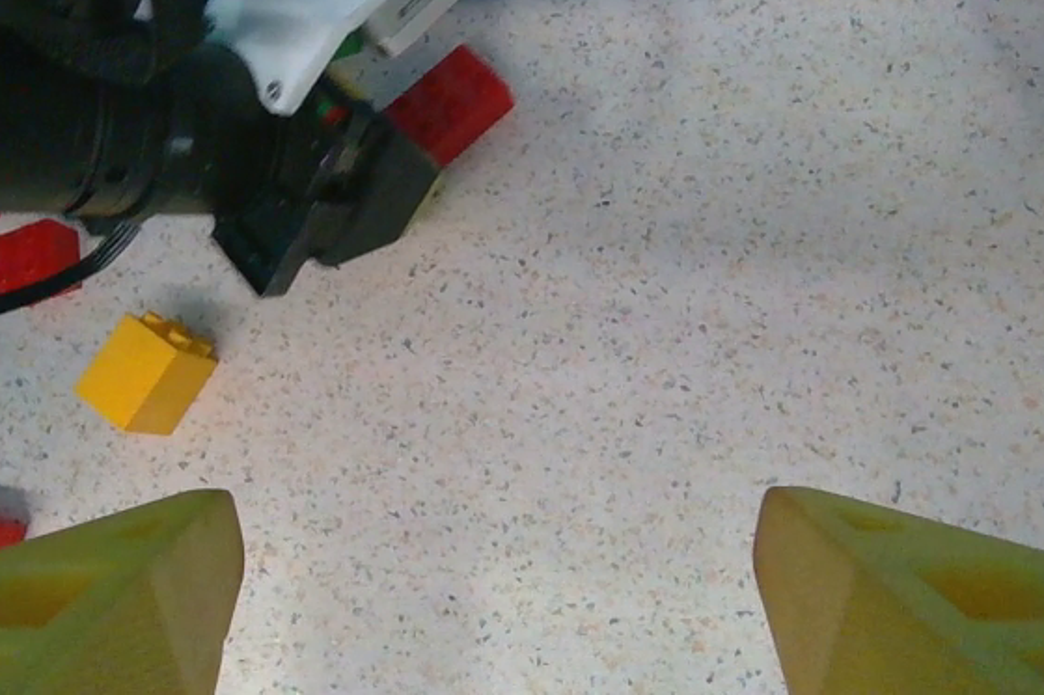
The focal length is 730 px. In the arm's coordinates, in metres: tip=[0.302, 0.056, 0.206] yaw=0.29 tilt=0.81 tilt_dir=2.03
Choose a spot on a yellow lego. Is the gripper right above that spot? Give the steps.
Yellow lego: at (150, 373)
Where the gripper would land: (588, 515)
Offset right in the picture ≈ -0.169 m
Offset up in the picture ≈ 0.056 m
Picture right, in the arm's axes = (cos(yaw), sin(yaw)) = (cos(0.29), sin(0.29)) = (0.958, 0.286)
Picture up, in the arm's axes = (-sin(yaw), cos(yaw)) = (-0.286, 0.958)
Move = offset right × picture right + offset up × picture up = -0.169 × (0.958, 0.286) + 0.056 × (-0.286, 0.958) = (-0.178, 0.005) m
Goal = tip + move = (0.302, 0.056) + (-0.178, 0.005) = (0.124, 0.061) m
Distance to move = √((-0.178)² + 0.005²) = 0.178 m
Lined up (within 0.02 m)? 0.178 ≥ 0.02, so no
